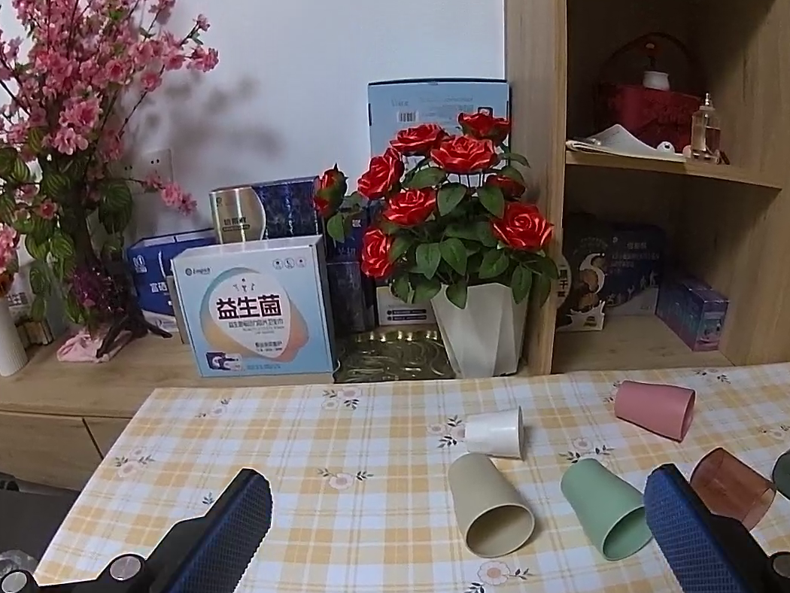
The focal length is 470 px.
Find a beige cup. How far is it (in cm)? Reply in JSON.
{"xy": [490, 503], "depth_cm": 41.1}
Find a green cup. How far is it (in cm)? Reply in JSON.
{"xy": [605, 509], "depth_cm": 40.7}
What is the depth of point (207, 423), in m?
0.620
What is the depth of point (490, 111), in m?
0.815
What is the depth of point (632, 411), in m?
0.603
